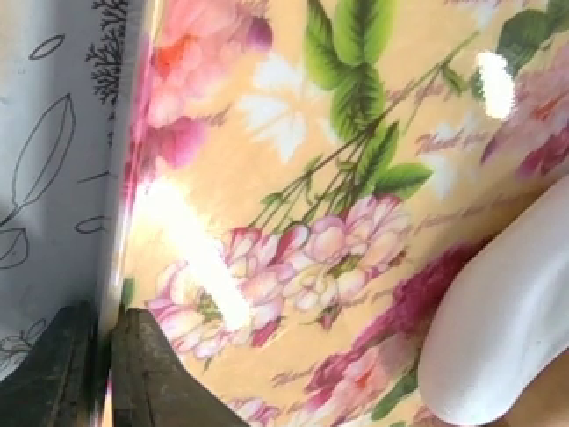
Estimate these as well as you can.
far object the spot at column 111, row 58 vs the spot at column 271, row 104 - the spot at column 271, row 104
estimated depth of the spot at column 237, row 90 - 0.137m
camera range to the spot at column 58, row 58 - 0.111m
